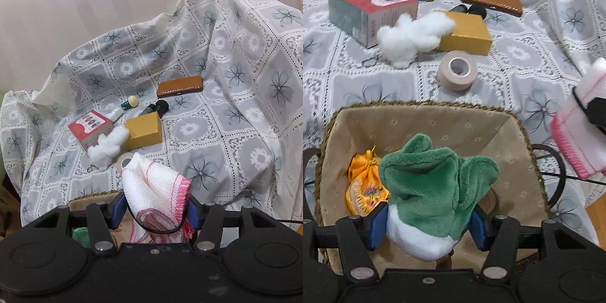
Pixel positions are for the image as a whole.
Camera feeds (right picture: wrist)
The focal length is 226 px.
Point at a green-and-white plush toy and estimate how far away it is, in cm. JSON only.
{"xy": [436, 181], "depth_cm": 11.2}
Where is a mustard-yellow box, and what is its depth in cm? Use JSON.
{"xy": [467, 33], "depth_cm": 29.4}
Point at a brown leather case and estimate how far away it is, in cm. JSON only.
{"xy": [491, 4], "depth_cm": 41.1}
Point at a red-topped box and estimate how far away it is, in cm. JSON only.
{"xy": [370, 11], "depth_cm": 24.8}
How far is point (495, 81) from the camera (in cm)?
28.3
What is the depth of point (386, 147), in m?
0.267
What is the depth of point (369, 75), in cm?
26.5
